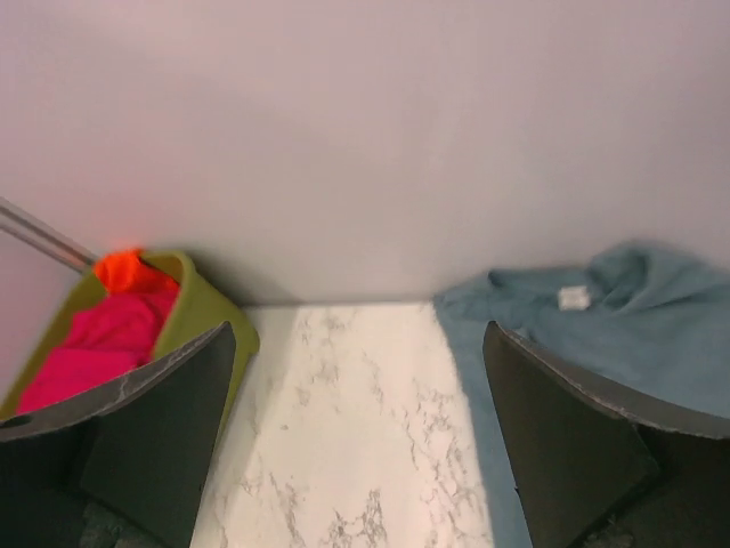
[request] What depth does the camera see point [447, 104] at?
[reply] 0.309 m
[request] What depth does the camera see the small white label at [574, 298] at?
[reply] 0.443 m
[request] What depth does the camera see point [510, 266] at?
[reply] 0.464 m
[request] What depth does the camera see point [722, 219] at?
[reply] 0.346 m
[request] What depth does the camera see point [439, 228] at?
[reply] 0.436 m
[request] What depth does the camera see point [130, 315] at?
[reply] 0.601 m
